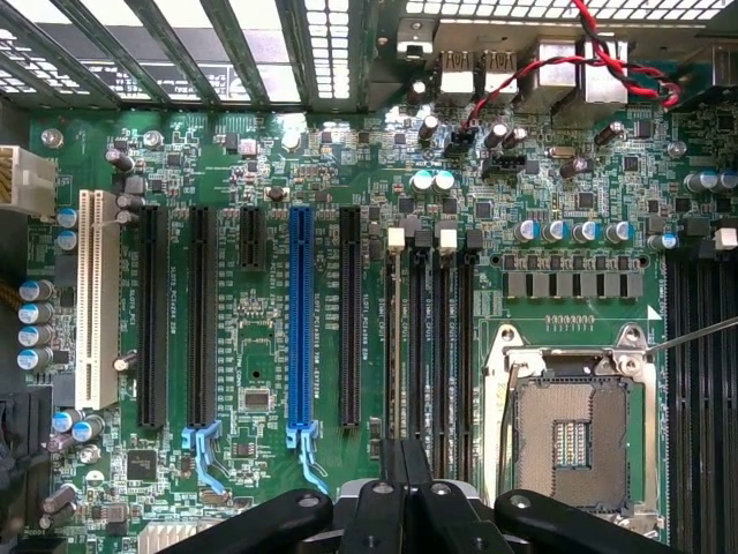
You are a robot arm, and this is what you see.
[request] What's the distance to the spot at pixel (627,224) from the camera position? A rough figure will do.
[reply] 19 cm
[request] Roughly how far is the spot at pixel (627,224) from the spot at pixel (519,519) in the actual scene? A rough figure will do.
[reply] 15 cm
[request] The spot at pixel (519,519) is how far from the camera? A rough figure will do.
[reply] 9 cm
[request] Could you tell me how far apart the spot at pixel (280,290) and the spot at pixel (441,270) really are? A rough figure will do.
[reply] 7 cm
[request] The spot at pixel (221,226) and the spot at pixel (426,434): distance? A rough figure will do.
[reply] 12 cm
[request] Range to the spot at pixel (426,434)? A rough figure will do.
[reply] 19 cm
